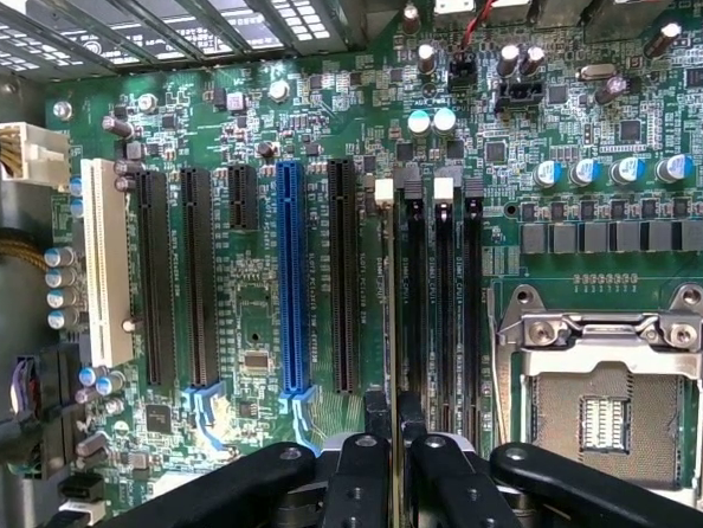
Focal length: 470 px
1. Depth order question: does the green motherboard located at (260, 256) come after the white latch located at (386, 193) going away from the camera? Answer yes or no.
Yes
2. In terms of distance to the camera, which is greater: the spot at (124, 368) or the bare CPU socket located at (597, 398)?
I'd go with the spot at (124, 368).
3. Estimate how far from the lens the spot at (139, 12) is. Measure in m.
About 0.151 m from the camera.
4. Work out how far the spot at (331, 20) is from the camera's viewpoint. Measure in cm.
It's about 15.7 cm away.
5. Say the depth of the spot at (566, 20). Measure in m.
0.161 m from the camera.
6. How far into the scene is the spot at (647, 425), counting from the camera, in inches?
Around 6.5 in.
